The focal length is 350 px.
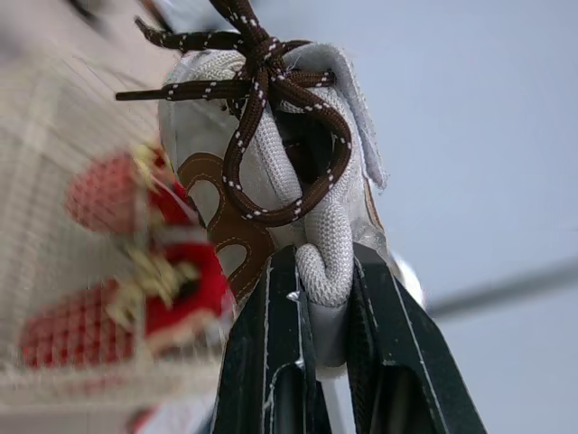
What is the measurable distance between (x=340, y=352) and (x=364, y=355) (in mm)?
14

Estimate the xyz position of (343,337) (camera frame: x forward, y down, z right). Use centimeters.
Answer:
(7.7, 2.6, 1.2)

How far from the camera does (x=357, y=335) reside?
0.229ft

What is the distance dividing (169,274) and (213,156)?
0.118 metres

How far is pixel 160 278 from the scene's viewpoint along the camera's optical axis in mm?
212

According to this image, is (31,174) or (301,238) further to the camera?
(31,174)

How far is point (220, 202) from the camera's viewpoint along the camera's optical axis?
0.395 ft

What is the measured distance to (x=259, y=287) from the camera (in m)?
0.072

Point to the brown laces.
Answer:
[271,108]

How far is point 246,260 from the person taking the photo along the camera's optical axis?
11.3 cm

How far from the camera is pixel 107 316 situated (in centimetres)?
22.1

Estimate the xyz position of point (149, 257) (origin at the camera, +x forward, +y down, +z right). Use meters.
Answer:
(0.235, 0.024, -0.093)

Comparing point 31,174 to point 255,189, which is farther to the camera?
point 31,174

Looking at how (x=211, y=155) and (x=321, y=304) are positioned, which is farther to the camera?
(x=211, y=155)

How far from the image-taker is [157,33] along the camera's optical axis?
12.2cm

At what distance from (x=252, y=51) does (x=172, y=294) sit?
16.2 cm

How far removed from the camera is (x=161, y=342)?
0.211 meters
